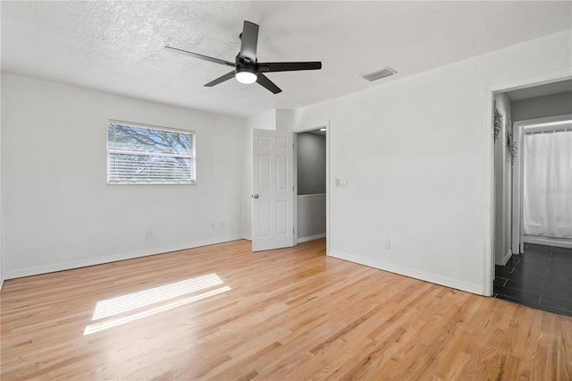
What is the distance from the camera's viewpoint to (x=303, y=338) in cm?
202

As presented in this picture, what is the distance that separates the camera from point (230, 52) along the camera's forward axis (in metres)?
2.71

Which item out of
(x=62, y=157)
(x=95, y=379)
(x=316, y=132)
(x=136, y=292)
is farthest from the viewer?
(x=316, y=132)

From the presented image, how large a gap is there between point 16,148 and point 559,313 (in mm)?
6381

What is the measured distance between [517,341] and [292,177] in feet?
12.1

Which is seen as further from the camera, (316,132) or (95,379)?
(316,132)

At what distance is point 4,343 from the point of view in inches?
77.0

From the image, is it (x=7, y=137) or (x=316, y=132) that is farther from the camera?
(x=316, y=132)

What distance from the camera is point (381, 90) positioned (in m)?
3.64

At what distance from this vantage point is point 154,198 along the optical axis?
4.52 m

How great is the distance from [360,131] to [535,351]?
2981 mm

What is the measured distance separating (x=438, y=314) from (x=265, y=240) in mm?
2911

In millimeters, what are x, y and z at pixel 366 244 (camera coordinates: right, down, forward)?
(1203, 804, 3836)

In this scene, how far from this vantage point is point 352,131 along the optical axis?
4.00 m

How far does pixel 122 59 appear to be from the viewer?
9.49ft

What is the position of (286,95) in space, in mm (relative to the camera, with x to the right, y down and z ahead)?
(7, -1501, 4066)

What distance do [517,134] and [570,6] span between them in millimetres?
2938

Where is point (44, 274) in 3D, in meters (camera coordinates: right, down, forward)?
(-3.30, 1.14, 3.52)

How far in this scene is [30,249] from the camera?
11.4 ft

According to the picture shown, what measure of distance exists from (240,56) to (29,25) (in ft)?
6.30

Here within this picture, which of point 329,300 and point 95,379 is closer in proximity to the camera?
point 95,379

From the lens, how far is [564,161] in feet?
16.3

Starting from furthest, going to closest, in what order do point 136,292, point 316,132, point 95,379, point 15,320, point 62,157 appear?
1. point 316,132
2. point 62,157
3. point 136,292
4. point 15,320
5. point 95,379
